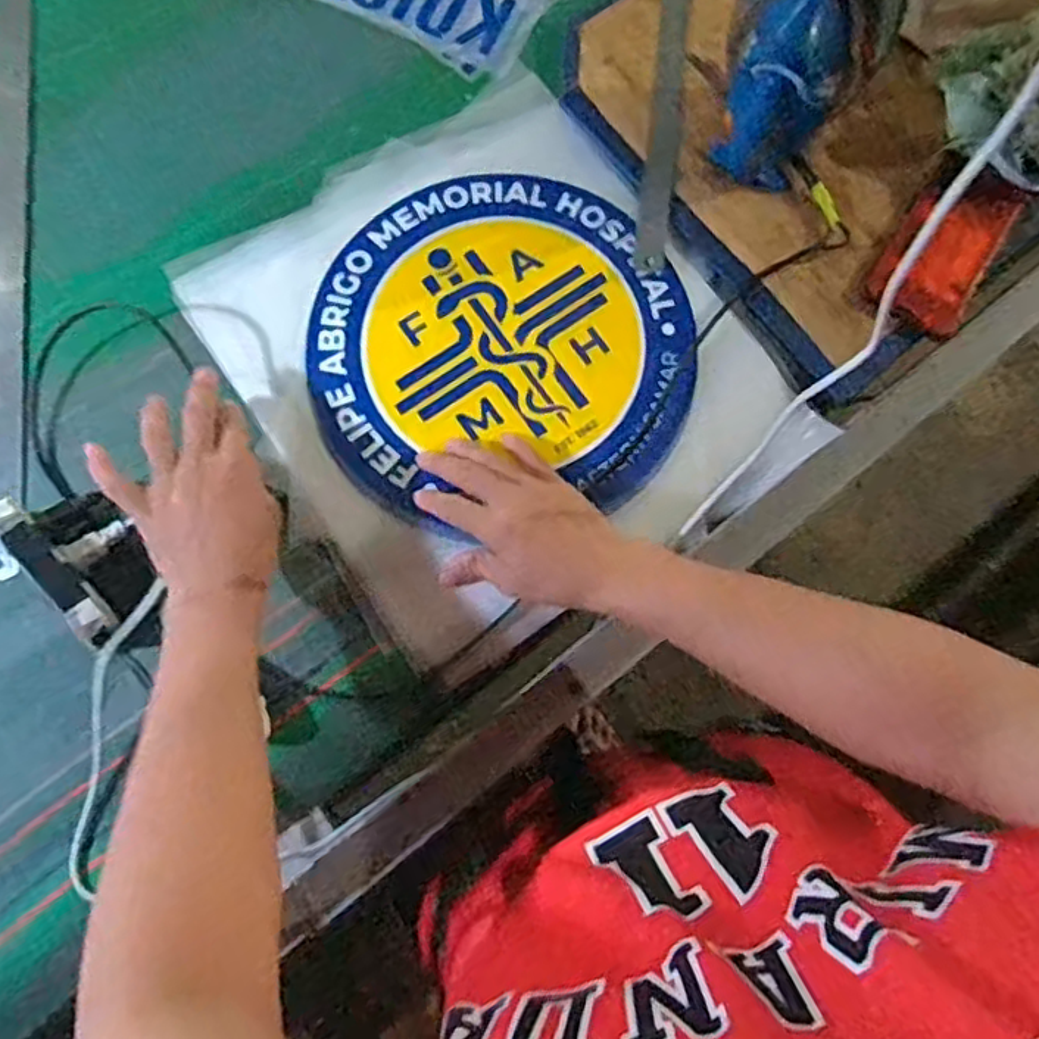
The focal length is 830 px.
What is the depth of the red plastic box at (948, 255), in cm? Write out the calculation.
Edge pixels: (990, 167), (897, 319)
Physical span ≈ 14.4 cm
Span in pixels = √((990 - 897)² + (319 - 167)²) = 178 px
Depth = focal length × physical span / span in pixels = 830 × 14.4 / 178 = 67.1 cm
